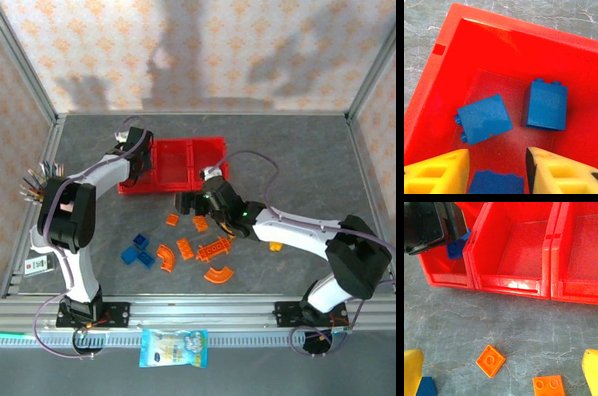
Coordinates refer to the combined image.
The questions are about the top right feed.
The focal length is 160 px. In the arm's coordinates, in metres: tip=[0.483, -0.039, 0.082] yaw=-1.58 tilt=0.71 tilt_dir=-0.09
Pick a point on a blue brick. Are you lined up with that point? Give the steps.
Blue brick: pixel (494, 183)
Going straight down, the gripper lands at: (493, 149)
Gap right in the picture ≈ -0.002 m
Gap up in the picture ≈ -0.013 m
Picture right, in the arm's axes = (cos(yaw), sin(yaw)) = (cos(-1.58), sin(-1.58)) = (-0.009, -1.000)
Picture up, in the arm's axes = (-sin(yaw), cos(yaw)) = (1.000, -0.009)
Move = gap right × picture right + gap up × picture up = -0.002 × (-0.009, -1.000) + (-0.013) × (1.000, -0.009) = (-0.013, 0.002) m
Target = tip + move = (0.483, -0.039) + (-0.013, 0.002) = (0.470, -0.037) m
Distance to move = √((-0.013)² + 0.002²) = 0.013 m
Lined up (within 0.02 m)? 0.013 < 0.02, so yes
